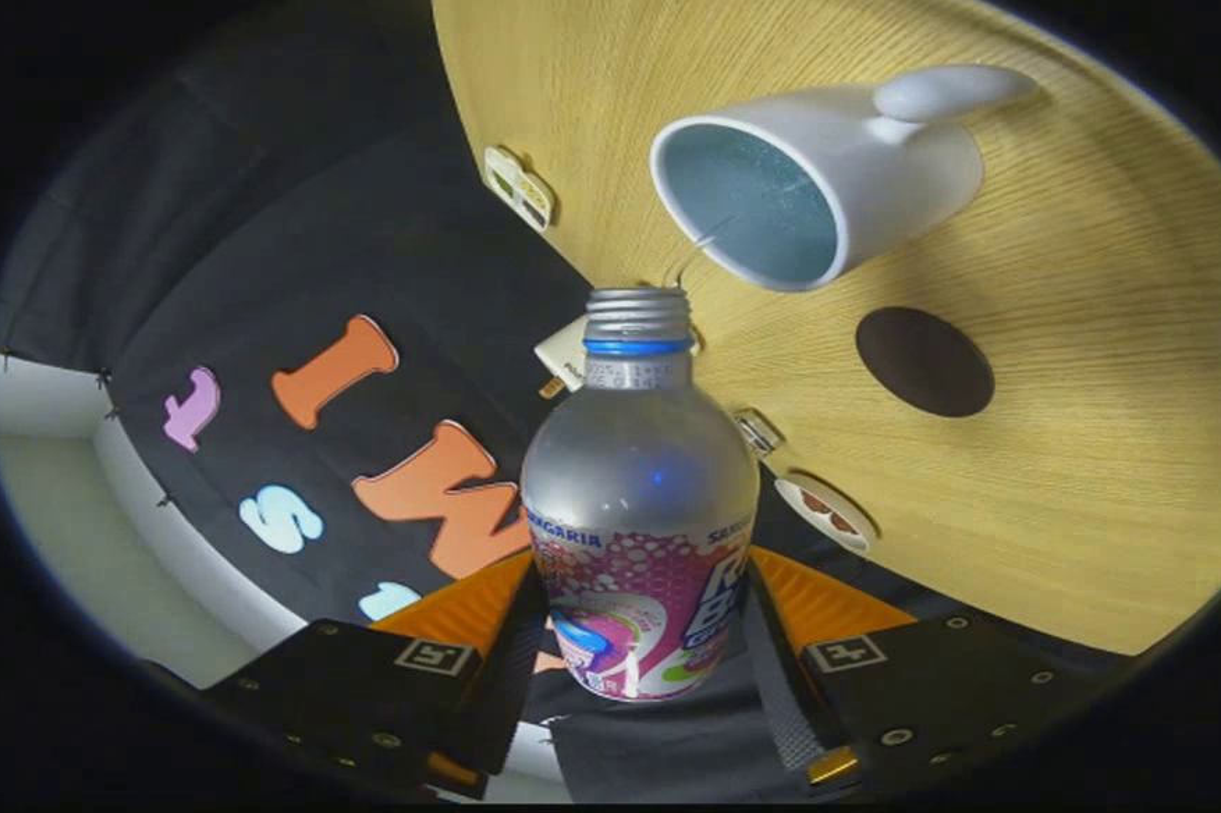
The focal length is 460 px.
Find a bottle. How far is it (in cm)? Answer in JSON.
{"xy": [638, 485], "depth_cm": 9.6}
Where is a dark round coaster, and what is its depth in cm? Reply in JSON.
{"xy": [923, 359], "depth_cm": 18.6}
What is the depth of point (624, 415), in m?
0.102
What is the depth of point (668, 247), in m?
0.316
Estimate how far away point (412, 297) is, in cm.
65.2
